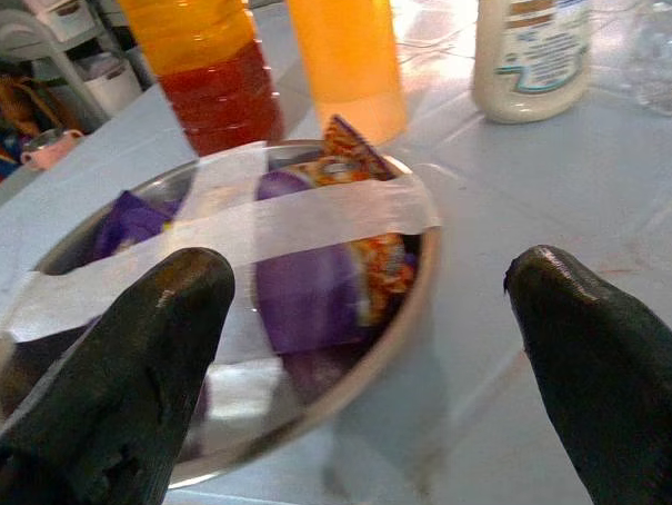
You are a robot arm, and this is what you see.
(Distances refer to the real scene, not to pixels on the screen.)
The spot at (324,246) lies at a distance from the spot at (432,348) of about 5.1 cm.
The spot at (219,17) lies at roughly 22.1 cm from the camera.
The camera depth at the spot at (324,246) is 13.6 cm.
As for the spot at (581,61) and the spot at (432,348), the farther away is the spot at (581,61).
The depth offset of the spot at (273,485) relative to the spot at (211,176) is -6.9 cm.
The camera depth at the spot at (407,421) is 13.5 cm.
